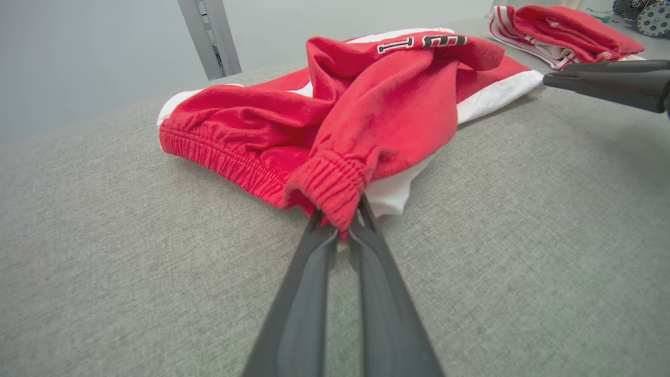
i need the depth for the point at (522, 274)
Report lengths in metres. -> 0.132 m
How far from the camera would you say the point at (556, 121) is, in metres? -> 0.220 m
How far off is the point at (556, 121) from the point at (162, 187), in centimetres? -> 32.4 cm
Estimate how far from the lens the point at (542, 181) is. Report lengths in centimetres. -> 17.3 cm
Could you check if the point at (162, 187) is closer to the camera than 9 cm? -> no
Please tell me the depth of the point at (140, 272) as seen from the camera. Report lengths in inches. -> 5.2 in
